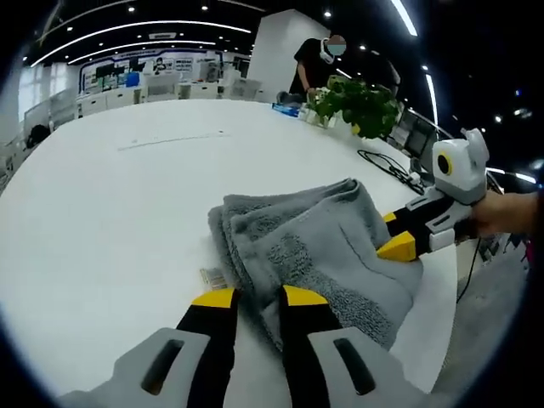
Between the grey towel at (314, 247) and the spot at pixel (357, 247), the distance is 0.05 meters.
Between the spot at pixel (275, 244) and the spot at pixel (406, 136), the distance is 6.76 meters.
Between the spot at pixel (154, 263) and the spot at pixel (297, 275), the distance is 0.12 meters.
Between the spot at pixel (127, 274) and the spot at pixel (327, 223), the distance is 0.18 meters.
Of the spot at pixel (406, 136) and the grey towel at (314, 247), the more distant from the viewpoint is the spot at pixel (406, 136).
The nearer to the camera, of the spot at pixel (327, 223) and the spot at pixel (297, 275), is the spot at pixel (297, 275).
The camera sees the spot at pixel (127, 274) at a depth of 0.11 meters.
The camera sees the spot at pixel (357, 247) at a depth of 0.14 meters.
